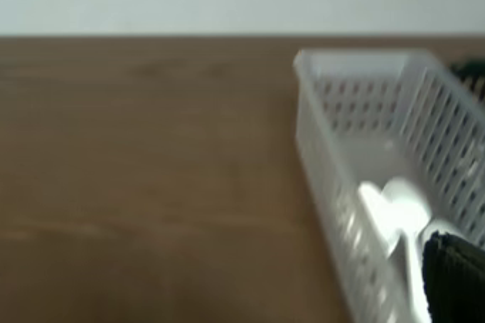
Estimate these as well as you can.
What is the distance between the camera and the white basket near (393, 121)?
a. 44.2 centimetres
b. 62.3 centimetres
a
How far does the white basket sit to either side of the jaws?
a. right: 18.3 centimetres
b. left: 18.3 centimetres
a
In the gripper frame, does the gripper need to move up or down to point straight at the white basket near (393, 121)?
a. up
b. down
b
